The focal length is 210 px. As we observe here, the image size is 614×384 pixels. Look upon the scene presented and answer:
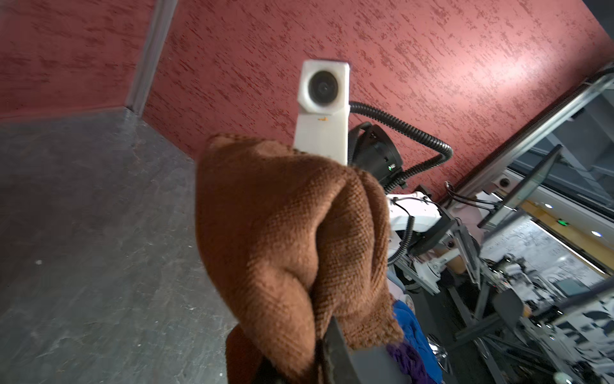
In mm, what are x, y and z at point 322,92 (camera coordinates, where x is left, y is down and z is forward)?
(-12, -64, 150)

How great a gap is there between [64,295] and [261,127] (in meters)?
0.574

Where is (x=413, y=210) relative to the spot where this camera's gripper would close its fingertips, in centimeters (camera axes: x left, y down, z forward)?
(-20.5, -1.6, 31.0)

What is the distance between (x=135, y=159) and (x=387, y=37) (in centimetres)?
75.3

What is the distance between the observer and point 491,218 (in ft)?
1.801

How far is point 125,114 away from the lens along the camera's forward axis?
680 mm

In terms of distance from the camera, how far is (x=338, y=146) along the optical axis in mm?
160

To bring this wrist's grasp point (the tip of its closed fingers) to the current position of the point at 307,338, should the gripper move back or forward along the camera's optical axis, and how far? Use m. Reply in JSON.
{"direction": "back", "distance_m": 0.034}

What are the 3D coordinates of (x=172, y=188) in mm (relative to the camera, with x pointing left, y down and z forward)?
(371, -5, 607)

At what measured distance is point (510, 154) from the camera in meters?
0.635

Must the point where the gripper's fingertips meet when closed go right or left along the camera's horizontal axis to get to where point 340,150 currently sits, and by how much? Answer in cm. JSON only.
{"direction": "right", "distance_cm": 2.6}

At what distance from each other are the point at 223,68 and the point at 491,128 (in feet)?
2.695

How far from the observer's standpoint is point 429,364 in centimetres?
71.3

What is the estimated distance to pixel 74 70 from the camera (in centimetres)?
53.0

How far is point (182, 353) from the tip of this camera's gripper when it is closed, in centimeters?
41.8

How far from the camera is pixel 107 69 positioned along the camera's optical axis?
601 mm

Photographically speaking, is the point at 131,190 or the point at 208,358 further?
the point at 131,190

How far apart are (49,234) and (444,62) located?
0.937 m

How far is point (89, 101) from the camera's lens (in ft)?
2.004

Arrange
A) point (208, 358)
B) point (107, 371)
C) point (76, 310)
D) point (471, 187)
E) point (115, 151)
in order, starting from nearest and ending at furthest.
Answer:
point (107, 371)
point (76, 310)
point (208, 358)
point (115, 151)
point (471, 187)

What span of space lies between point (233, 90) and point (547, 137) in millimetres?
941

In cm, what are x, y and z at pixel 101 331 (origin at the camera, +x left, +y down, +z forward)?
(31.8, 20.6, 33.5)

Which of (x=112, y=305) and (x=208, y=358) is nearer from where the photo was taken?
(x=112, y=305)

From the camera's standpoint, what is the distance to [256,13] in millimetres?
603

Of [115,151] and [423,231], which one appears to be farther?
[115,151]

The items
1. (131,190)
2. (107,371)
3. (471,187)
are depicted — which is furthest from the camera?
(471,187)

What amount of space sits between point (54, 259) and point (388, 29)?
84.4 cm
